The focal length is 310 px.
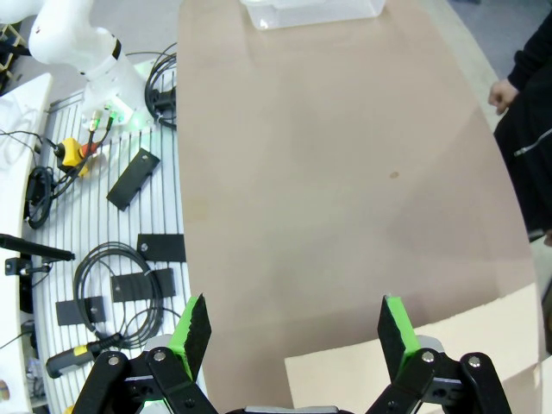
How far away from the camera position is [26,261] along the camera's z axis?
24.49 inches

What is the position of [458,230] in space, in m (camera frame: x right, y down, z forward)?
(0.300, 0.025, 0.455)

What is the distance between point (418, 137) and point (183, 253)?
0.51 meters

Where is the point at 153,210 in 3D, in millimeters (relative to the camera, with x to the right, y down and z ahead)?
(-276, -12, 671)

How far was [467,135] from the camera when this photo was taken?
1.630ft

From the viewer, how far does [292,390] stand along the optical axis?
1.008ft

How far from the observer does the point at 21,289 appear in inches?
24.04

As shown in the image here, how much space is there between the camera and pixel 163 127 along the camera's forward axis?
728 millimetres

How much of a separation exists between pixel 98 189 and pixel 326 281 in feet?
1.97

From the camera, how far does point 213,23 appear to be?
622 millimetres

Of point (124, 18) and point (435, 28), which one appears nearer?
point (435, 28)

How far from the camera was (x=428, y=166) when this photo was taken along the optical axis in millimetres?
488

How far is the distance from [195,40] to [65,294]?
673 millimetres

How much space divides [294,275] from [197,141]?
289mm

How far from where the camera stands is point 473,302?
423 mm

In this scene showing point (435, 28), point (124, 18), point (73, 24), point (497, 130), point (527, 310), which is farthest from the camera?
point (124, 18)

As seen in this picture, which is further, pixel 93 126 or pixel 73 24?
pixel 93 126

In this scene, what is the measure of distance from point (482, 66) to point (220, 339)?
83.93 inches

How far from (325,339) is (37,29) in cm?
72.6

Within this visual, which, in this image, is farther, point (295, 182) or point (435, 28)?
point (435, 28)

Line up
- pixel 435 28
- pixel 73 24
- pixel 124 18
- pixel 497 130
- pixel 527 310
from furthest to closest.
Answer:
pixel 124 18, pixel 497 130, pixel 435 28, pixel 73 24, pixel 527 310

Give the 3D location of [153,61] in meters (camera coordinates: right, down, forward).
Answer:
(-0.354, -0.445, 0.782)

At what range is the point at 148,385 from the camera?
0.09 m
